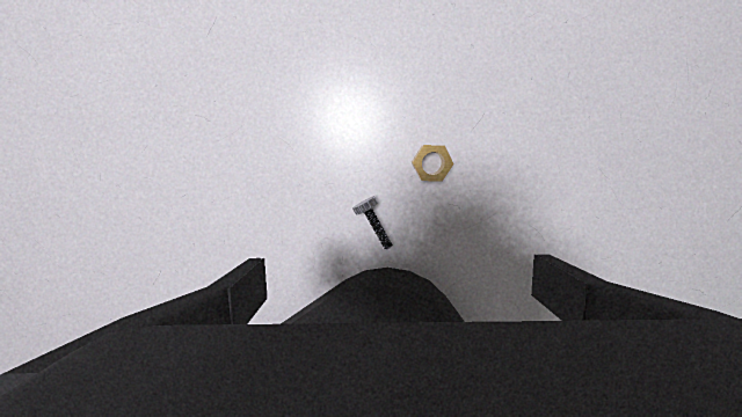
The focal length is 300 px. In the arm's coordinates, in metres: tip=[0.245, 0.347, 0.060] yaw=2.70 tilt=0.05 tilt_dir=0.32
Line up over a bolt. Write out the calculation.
Bolt: pixel (372, 220)
Going straight down, the gripper lands at: (391, 216)
Offset right in the image ~ -0.014 m
Offset up in the image ~ 0.000 m
Image right, in the arm's axes = (cos(yaw), sin(yaw)) = (cos(2.70), sin(2.70)) = (-0.904, 0.427)
Image up, in the arm's axes = (-sin(yaw), cos(yaw)) = (-0.427, -0.904)
Move = offset right * image right + offset up * image up = -0.014 * (-0.904, 0.427) + 0.000 * (-0.427, -0.904) = (0.013, -0.006) m
Goal = tip + move = (0.245, 0.347) + (0.013, -0.006) = (0.258, 0.341) m
Distance to move = sqrt(0.013**2 + (-0.006)**2) = 0.014 m
Lined up already (within 0.02 m)? 0.014 < 0.02, so yes
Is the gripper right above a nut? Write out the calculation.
Nut: pixel (443, 165)
Going straight down, the gripper lands at: (391, 216)
Offset right in the image ~ 0.037 m
Offset up in the image ~ 0.041 m
Image right, in the arm's axes = (cos(yaw), sin(yaw)) = (cos(2.70), sin(2.70)) = (-0.904, 0.427)
Image up, in the arm's axes = (-sin(yaw), cos(yaw)) = (-0.427, -0.904)
Move = offset right * image right + offset up * image up = 0.037 * (-0.904, 0.427) + 0.041 * (-0.427, -0.904) = (-0.051, -0.021) m
Goal = tip + move = (0.245, 0.347) + (-0.051, -0.021) = (0.194, 0.326) m
Distance to move = sqrt((-0.051)**2 + (-0.021)**2) = 0.055 m
Lined up (within 0.02 m)? 0.055 >= 0.02, so no
